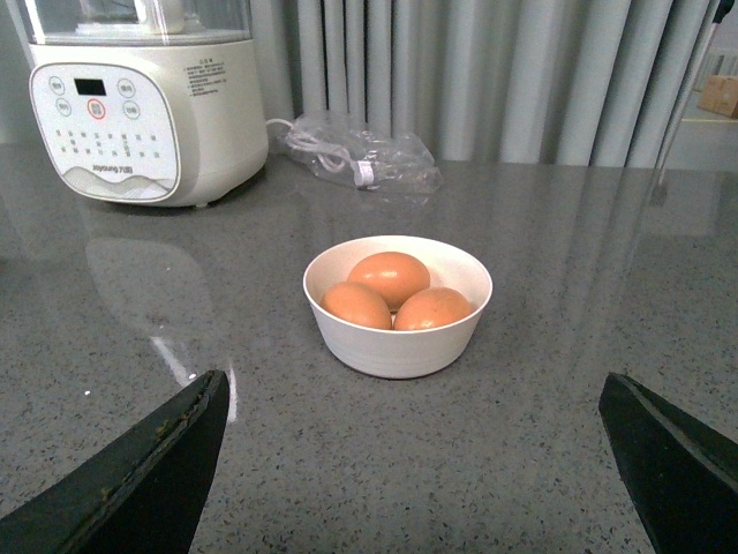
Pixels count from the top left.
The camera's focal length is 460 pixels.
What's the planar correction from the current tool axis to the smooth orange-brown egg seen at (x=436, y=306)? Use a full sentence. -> It's 30 millimeters right and 76 millimeters down in the gripper's frame.
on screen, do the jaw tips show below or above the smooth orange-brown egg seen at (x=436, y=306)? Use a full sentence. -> The jaw tips appear below the smooth orange-brown egg seen at (x=436, y=306) in the 2D image.
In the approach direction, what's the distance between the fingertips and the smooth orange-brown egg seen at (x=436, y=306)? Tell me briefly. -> Something like 149 millimeters.
